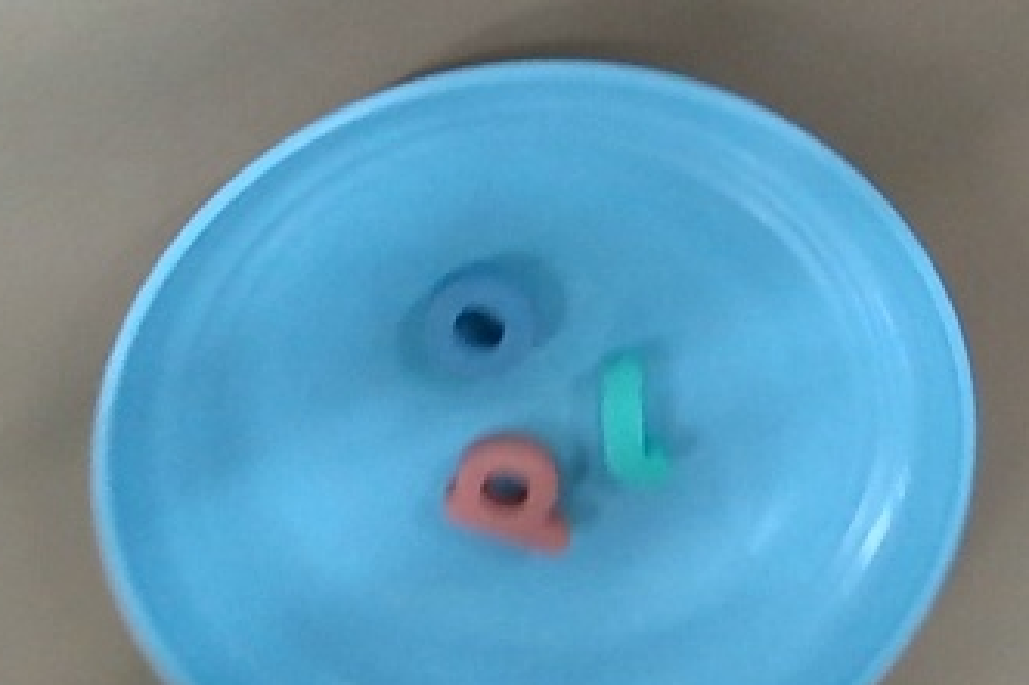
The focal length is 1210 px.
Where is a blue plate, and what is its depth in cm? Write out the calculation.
Pixel: (419, 280)
Endpoints: (94, 450), (971, 450)
Span in the image = 971 - 94 = 877 px
Physical span ≈ 19.4 cm
Depth = focal length · physical span / span in the image = 1210 · 19.4 / 877 = 26.8 cm
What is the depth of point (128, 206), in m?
0.26
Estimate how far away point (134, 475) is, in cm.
26.3
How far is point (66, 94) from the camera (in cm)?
24.9
